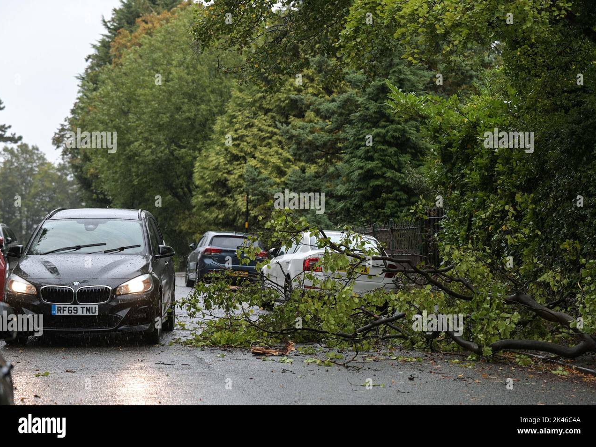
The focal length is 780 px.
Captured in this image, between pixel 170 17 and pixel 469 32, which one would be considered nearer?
pixel 469 32

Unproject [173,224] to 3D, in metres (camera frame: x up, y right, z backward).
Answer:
(-0.05, -8.48, -53.23)

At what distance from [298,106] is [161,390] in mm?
33423

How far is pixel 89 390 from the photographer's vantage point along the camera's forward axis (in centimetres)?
701

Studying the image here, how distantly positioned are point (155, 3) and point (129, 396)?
64.0 m

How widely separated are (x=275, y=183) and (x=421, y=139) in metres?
10.2

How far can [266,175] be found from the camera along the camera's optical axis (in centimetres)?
3728

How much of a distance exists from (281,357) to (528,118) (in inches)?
203

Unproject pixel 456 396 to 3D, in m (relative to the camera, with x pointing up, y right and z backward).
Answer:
(-1.54, 1.41, -6.95)

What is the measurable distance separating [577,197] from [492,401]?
459 cm

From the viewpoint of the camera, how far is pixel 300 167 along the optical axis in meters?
37.7

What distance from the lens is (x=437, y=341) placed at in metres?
10.1

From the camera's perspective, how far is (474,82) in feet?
99.4

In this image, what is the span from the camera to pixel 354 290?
536 inches

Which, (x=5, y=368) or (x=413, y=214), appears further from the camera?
(x=413, y=214)

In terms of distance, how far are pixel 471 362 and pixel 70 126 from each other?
192 ft

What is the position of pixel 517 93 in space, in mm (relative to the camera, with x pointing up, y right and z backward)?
(2003, 3375, -12017)

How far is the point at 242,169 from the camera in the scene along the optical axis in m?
41.8

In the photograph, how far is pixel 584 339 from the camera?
27.0 feet

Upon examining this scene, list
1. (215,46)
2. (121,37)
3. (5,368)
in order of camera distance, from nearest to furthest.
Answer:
(5,368), (215,46), (121,37)

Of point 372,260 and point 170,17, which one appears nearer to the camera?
point 372,260

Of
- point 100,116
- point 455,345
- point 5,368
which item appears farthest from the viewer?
point 100,116

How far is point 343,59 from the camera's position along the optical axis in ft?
54.4
